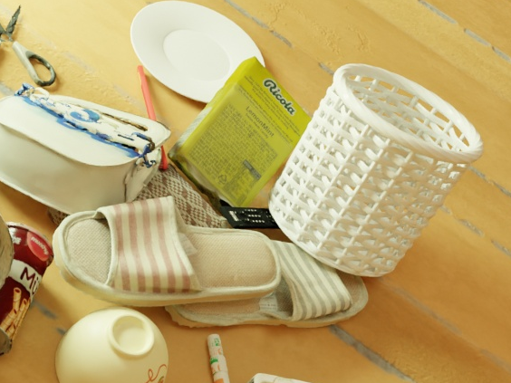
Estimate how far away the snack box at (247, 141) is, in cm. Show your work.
Edges: (282, 87), (200, 186)
True size ≈ 16.2 cm
Size in the image = √((282 - 200)² + (186 - 87)²) = 129 px
Focal length ≈ 830 px
Depth = focal length · true size / size in the image = 830 · 16.2 / 129 = 104.2 cm
